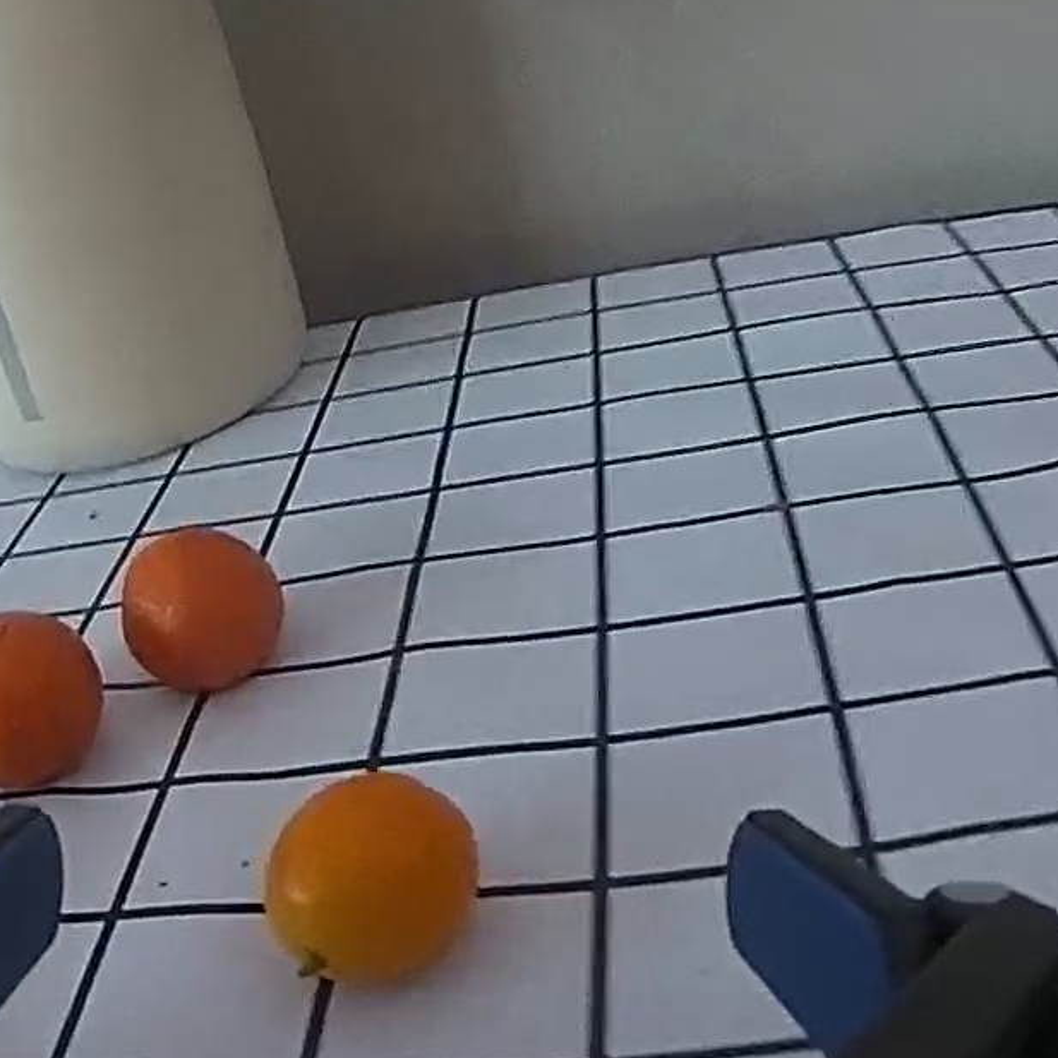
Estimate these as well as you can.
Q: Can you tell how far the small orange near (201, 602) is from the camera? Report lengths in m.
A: roughly 0.286 metres
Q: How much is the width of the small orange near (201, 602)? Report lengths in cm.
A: roughly 3.7 centimetres
